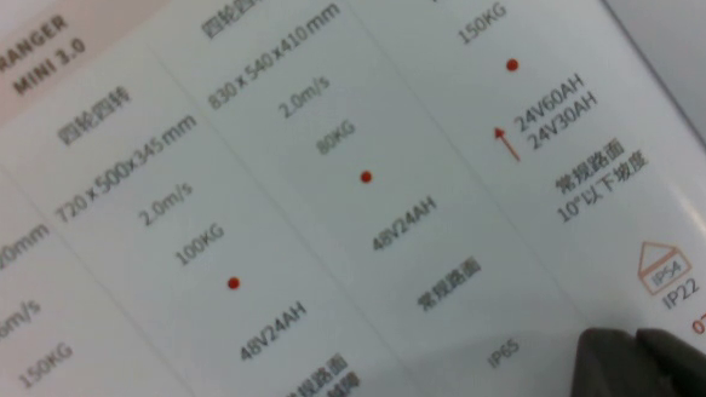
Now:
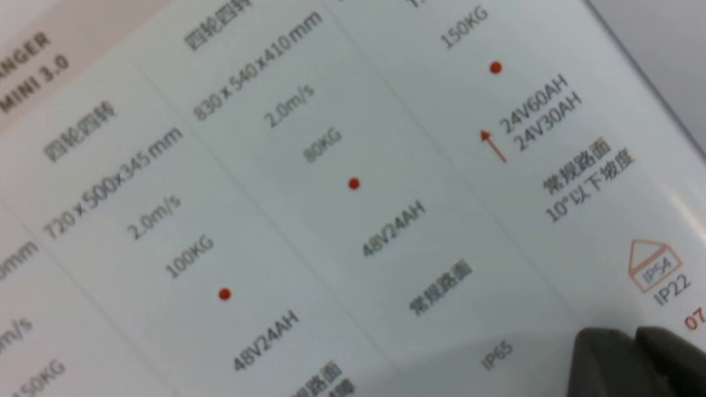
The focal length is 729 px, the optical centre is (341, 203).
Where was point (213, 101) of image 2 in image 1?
[228, 89]
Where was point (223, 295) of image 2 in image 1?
[232, 285]
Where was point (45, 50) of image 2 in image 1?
[62, 33]
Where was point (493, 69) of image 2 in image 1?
[509, 66]
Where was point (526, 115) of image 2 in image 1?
[541, 114]
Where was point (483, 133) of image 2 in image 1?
[497, 131]
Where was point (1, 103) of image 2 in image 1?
[17, 85]
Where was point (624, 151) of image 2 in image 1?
[637, 153]
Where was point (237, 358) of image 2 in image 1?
[244, 348]
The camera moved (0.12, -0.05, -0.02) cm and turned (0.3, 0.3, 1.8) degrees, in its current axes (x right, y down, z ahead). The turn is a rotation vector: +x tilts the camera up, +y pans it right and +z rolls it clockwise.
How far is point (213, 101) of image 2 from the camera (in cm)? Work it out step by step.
Match in image 1: (228, 89)
Lens distortion: small
Without the rotation = (228, 89) rotated by (-0.3, -0.3, -1.8) degrees = (221, 96)
Shift in x = 221 - 213 = 8 px, too small to triangulate
Depth by eye: about 10.9 cm
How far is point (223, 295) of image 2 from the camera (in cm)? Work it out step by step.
Match in image 1: (232, 285)
Lens distortion: small
Without the rotation = (232, 285) rotated by (-0.3, -0.3, -1.8) degrees = (231, 292)
Shift in x = 231 - 223 = 8 px, too small to triangulate
Depth by eye: about 11.0 cm
